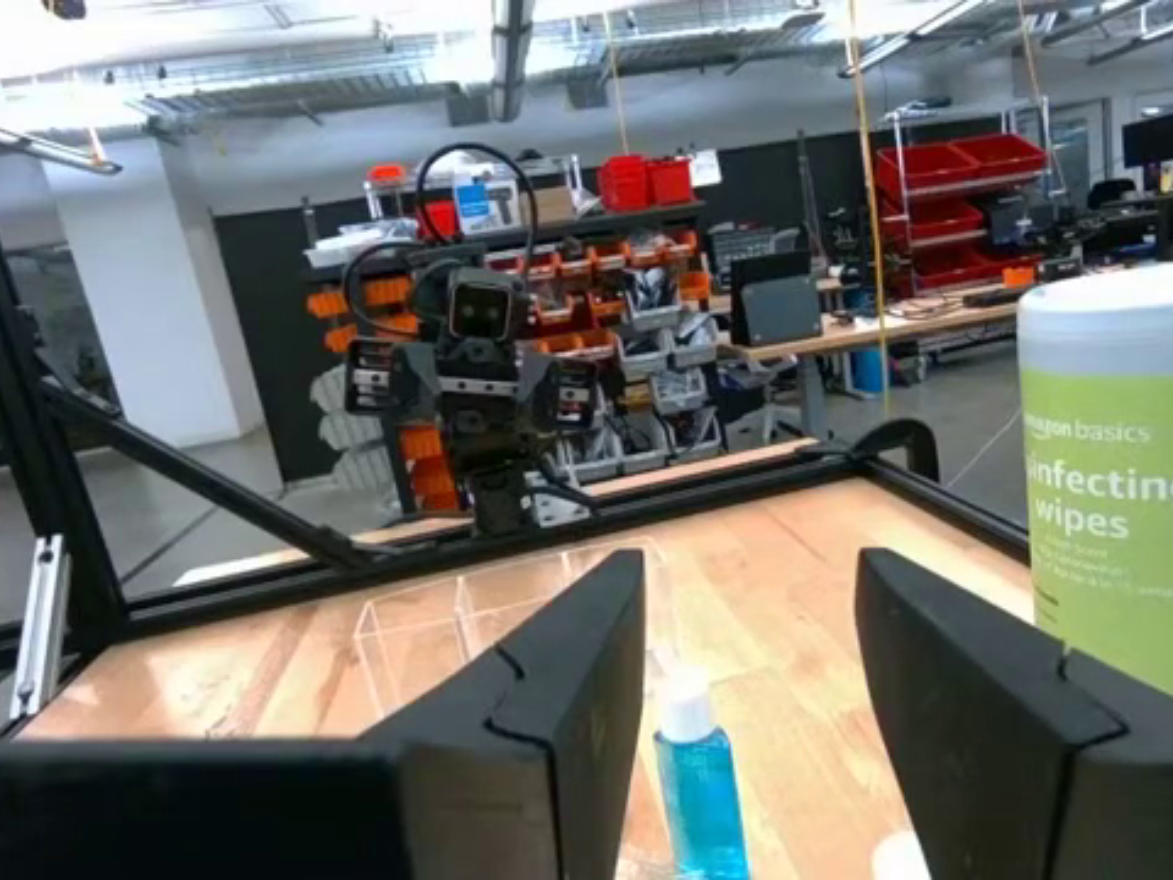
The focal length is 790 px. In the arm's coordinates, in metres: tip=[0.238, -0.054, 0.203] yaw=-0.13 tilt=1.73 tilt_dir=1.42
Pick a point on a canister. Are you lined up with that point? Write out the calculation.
Canister: pixel (1162, 477)
Spot straight below the gripper: below the picture
Offset right in the picture: about 0.168 m
Offset up in the picture: about 0.190 m
Picture right, in the arm's axes = (cos(yaw), sin(yaw)) = (cos(-0.13), sin(-0.13)) = (0.992, -0.130)
Picture up, in the arm's axes = (-sin(yaw), cos(yaw)) = (0.130, 0.992)
Move = offset right * picture right + offset up * picture up = 0.168 * (0.992, -0.130) + 0.190 * (0.130, 0.992) = (0.191, 0.167) m
Goal = tip + move = (0.238, -0.054) + (0.191, 0.167) = (0.429, 0.113) m
Distance to move = sqrt(0.191^2 + 0.167^2) = 0.254 m
Lined up (within 0.02 m)? 0.254 >= 0.02, so no
